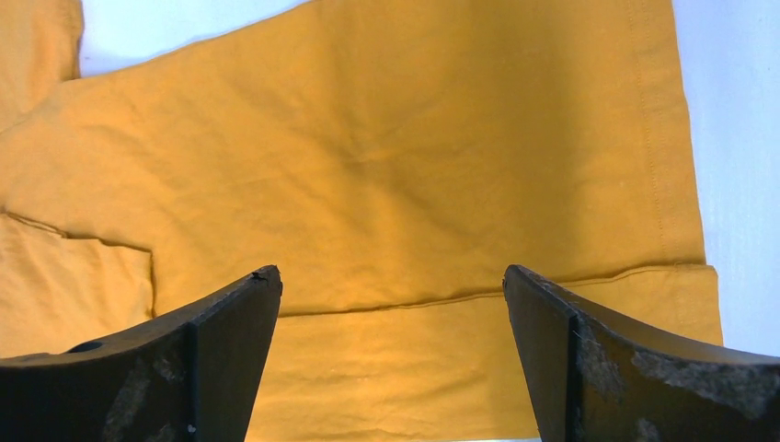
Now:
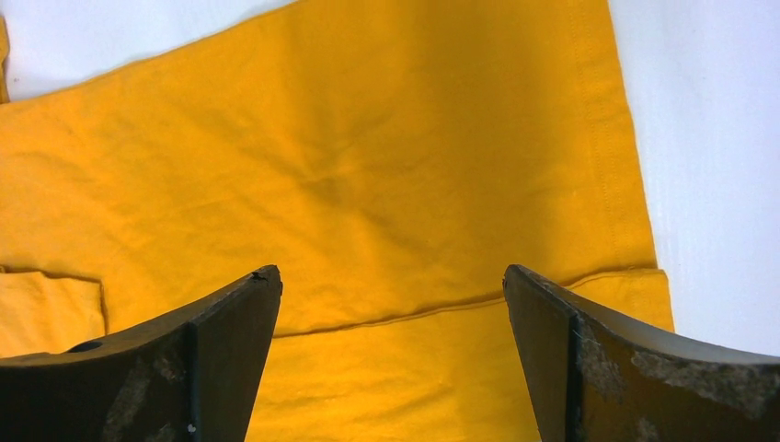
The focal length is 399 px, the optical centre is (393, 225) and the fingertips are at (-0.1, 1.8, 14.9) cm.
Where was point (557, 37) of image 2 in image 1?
[614, 24]
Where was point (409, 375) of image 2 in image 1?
[442, 359]
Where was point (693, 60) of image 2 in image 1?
[758, 49]
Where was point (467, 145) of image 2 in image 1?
[515, 132]
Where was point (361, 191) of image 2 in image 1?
[406, 174]
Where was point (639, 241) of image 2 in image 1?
[688, 236]
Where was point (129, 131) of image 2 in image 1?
[187, 108]
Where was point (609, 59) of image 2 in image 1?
[667, 47]
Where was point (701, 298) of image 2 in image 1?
[752, 298]
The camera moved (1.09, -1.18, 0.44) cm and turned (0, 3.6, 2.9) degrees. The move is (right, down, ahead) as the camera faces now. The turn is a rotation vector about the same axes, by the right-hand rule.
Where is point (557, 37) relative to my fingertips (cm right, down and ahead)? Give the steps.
Same point in image 1: (614, 24)
Lens distortion: small
With the camera's turn undone = (614, 24) rotated by (0, -3.6, -2.9) degrees = (572, 20)
Shift in y = 20 − 37 = -17 px
Pixels from centre = 20 − 225 = -205 px
Depth = (focal length × move down − pixels from centre × move ahead) ÷ shift = (399 × (-1.18) − (-205) × 0.44) ÷ (-17) = (-470.82 − (-90.2)) ÷ (-17) = -380.62 ÷ (-17) = 22.4 cm
Right of the camera ≈ 9.3 cm
Down from the camera ≈ -10.7 cm
From the fingertips = (right, down, depth) − fingertips = (9.3, -10.7, 22.4) − (-0.1, 1.8, 14.9) = (9.4, -12.5, 7.5) cm
If I closed now, would that point be between the fingertips? no
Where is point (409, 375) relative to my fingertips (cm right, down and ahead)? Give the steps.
Same point in image 1: (442, 359)
Lens distortion: small
With the camera's turn undone = (442, 359) rotated by (0, -3.6, -2.9) degrees = (423, 356)
Shift in y = 356 − 375 = -19 px
Pixels from centre = 356 − 225 = 131 px
Depth = (focal length × move down − pixels from centre × move ahead) ÷ shift = (399 × (-1.18) − 131 × 0.44) ÷ (-19) = (-470.82 − 57.64) ÷ (-19) = -528.46 ÷ (-19) = 27.8 cm
Right of the camera = (x − centre x) × depth ÷ focal length = (409 − 393) × 27.8 ÷ 399 = 1.1 cm
Down from the camera = (y − centre y) × depth ÷ focal length = (375 − 225) × 27.8 ÷ 399 = 10.5 cm
From the fingertips = (right, down, depth) − fingertips = (1.1, 10.5, 27.8) − (-0.1, 1.8, 14.9) = (1.2, 8.7, 12.9) cm
If I closed now, would that point be between the fingertips? no
